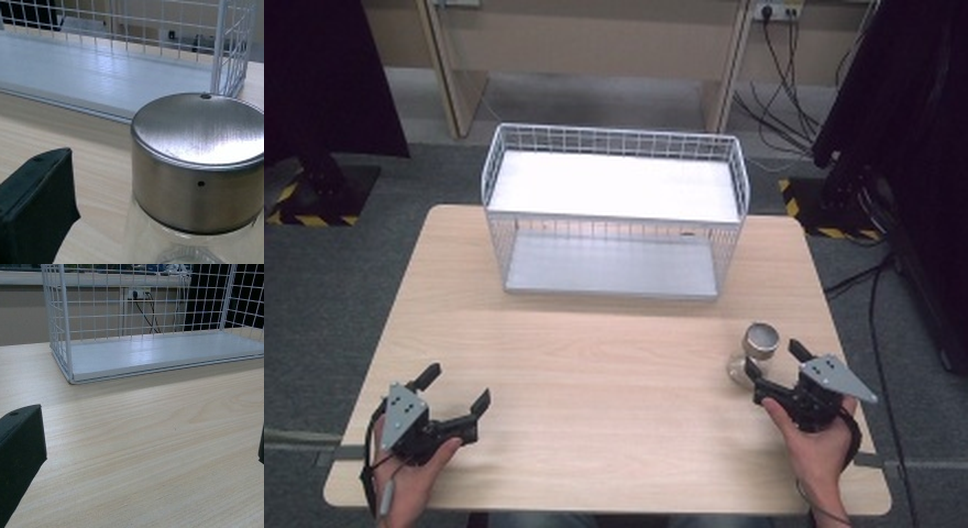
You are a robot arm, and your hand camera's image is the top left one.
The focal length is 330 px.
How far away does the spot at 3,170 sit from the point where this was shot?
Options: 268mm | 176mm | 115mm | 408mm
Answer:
268mm
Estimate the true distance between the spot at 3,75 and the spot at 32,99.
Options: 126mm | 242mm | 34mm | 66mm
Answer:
66mm
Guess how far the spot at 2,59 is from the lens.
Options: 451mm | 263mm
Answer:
451mm
